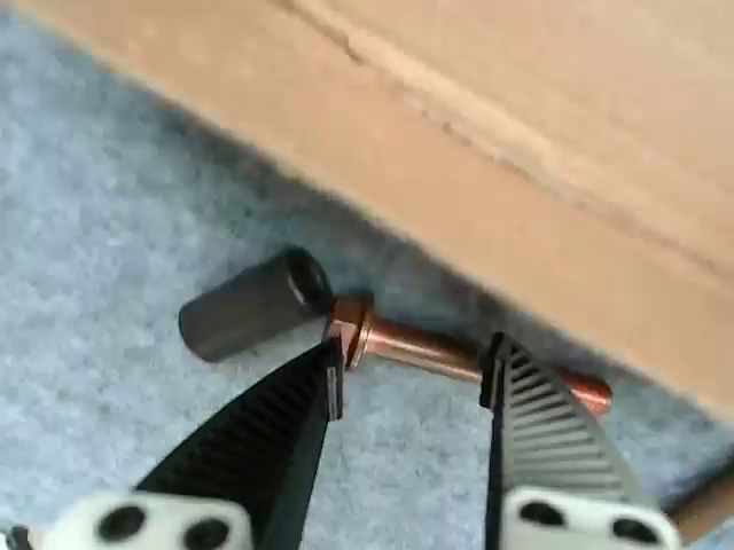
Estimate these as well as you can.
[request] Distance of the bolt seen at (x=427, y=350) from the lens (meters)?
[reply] about 0.116 m
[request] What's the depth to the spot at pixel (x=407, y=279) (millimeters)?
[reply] about 111 mm
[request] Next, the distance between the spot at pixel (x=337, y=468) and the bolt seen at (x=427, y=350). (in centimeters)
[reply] about 5.5 cm
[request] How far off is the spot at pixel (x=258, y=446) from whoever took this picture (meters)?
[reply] about 0.093 m
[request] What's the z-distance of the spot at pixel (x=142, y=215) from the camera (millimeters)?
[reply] about 110 mm
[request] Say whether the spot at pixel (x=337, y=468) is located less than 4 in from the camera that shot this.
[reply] no
